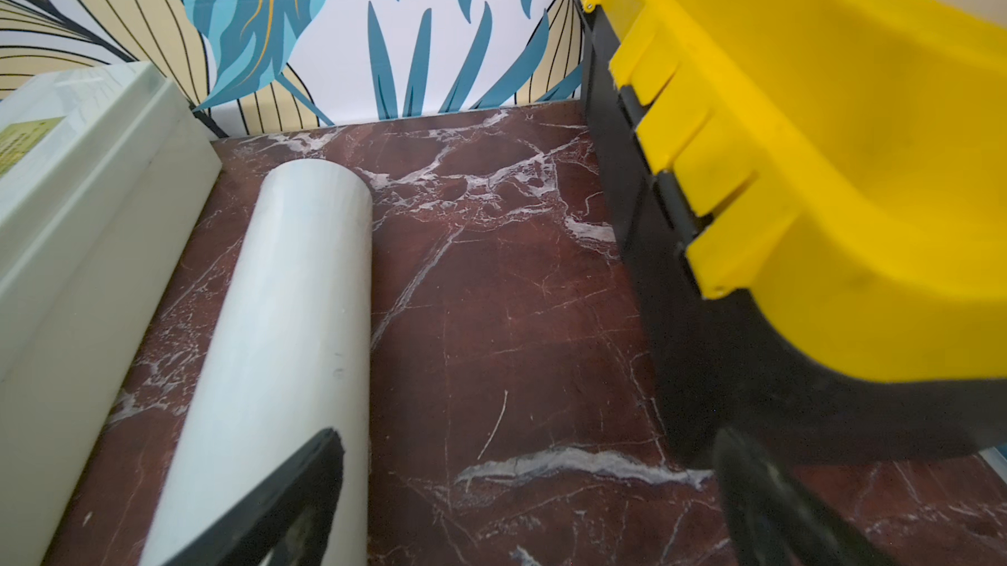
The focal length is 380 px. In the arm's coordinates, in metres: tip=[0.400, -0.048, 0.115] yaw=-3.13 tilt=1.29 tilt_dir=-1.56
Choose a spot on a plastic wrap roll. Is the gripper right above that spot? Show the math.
Plastic wrap roll: pixel (284, 375)
Going straight down, the gripper lands at: (529, 541)
Error right in the picture ≈ -0.105 m
Error up in the picture ≈ 0.042 m
Picture right, in the arm's axes = (cos(yaw), sin(yaw)) = (cos(-3.13), sin(-3.13)) = (-1.000, -0.012)
Picture up, in the arm's axes = (-sin(yaw), cos(yaw)) = (0.012, -1.000)
Move = error right × picture right + error up × picture up = -0.105 × (-1.000, -0.012) + 0.042 × (0.012, -1.000) = (0.106, -0.041) m
Goal = tip + move = (0.400, -0.048) + (0.106, -0.041) = (0.506, -0.089) m
Length of the move = √(0.106² + (-0.041)²) = 0.114 m
Lined up (within 0.02 m)? 0.114 ≥ 0.02, so no
